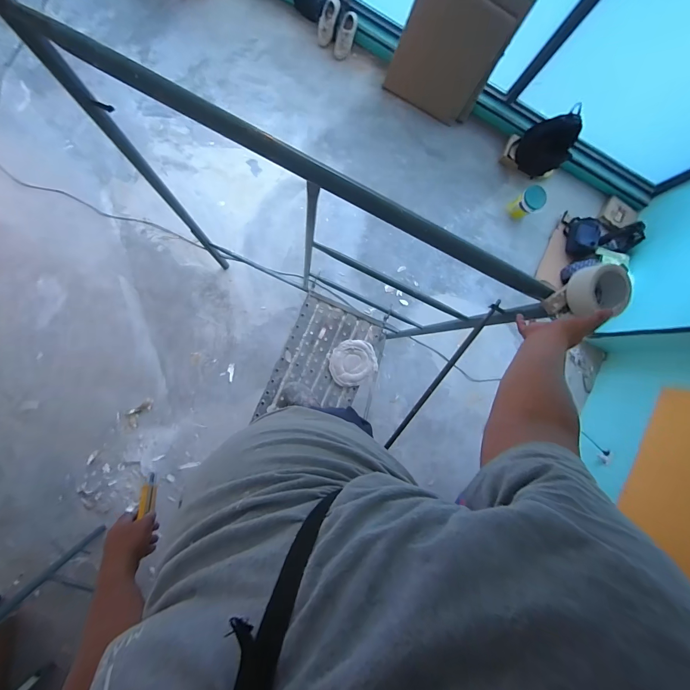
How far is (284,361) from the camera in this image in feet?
4.45

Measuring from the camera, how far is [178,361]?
2.03 meters

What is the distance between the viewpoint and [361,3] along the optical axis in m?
2.00

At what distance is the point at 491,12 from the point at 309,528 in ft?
9.07

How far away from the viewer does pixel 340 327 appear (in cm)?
139.2

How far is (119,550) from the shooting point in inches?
20.39

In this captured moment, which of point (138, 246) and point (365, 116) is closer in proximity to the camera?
point (138, 246)

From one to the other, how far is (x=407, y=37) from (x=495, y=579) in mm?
2765

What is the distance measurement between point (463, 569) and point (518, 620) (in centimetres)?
3.0

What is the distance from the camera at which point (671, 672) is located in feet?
0.46

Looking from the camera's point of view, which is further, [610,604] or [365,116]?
[365,116]

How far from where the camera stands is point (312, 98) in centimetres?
215.0

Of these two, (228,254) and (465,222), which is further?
(465,222)

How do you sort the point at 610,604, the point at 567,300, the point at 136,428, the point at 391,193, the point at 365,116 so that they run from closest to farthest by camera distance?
the point at 610,604 → the point at 567,300 → the point at 136,428 → the point at 365,116 → the point at 391,193

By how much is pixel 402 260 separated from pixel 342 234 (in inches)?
18.08

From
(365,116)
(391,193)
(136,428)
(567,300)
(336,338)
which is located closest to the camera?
(567,300)

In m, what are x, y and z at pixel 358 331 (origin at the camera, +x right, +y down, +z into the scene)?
(0.058, -0.058, 1.393)

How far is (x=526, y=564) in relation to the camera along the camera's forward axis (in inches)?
6.86

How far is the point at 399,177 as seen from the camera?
246.3cm

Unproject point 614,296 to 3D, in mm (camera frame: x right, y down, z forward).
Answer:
(522, -95, 615)

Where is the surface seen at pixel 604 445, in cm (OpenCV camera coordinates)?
(168.3, 65.2, 205.9)

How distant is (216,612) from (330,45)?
289.2 cm

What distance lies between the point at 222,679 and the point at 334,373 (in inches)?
46.42
